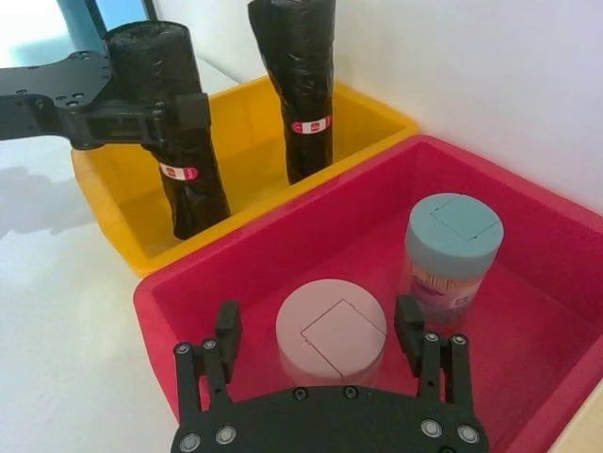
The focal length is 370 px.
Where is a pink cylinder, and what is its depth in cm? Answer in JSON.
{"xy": [330, 331], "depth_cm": 16.0}
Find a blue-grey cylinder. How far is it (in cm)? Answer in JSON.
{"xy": [454, 241], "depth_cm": 19.3}
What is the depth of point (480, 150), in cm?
27.8
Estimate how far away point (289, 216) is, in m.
0.237
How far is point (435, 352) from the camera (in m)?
0.143
